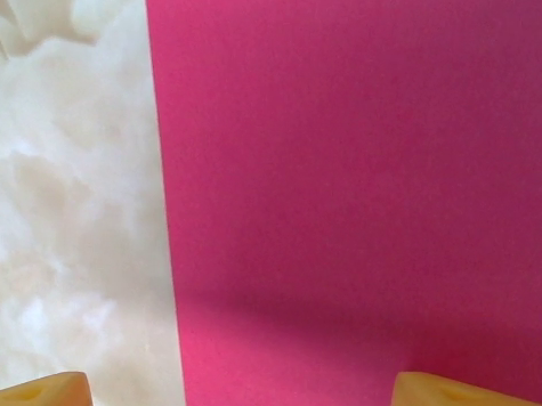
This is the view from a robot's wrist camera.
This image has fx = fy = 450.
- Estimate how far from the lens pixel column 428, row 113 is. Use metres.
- 0.090 meters
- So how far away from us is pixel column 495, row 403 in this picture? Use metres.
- 0.075 meters
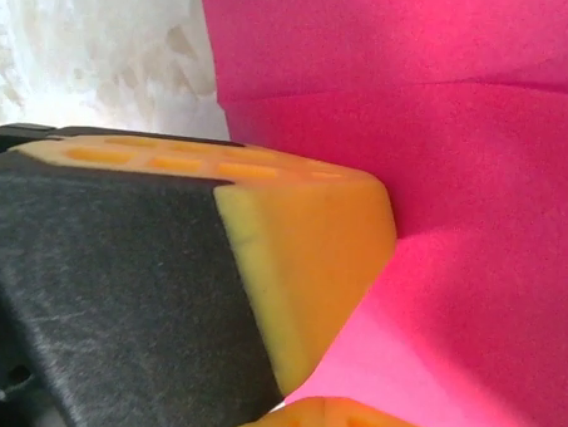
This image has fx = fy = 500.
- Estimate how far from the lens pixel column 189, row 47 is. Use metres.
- 0.135 meters
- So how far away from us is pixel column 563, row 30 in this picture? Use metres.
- 0.064 meters
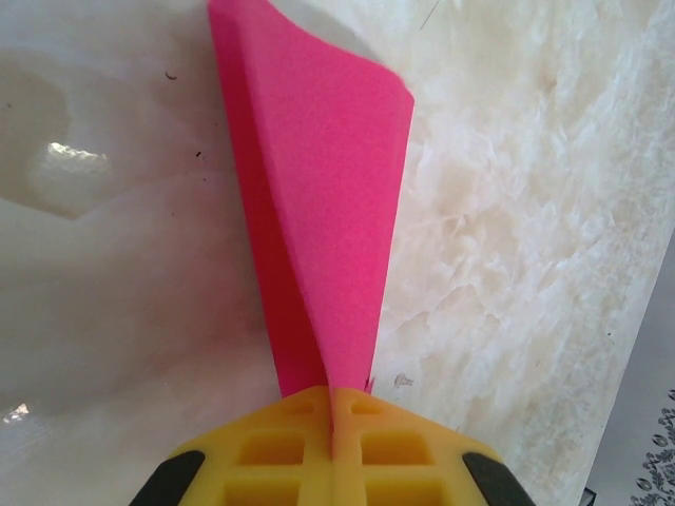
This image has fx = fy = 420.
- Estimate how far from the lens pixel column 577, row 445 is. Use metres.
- 0.413 meters
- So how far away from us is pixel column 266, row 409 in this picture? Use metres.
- 0.079 meters
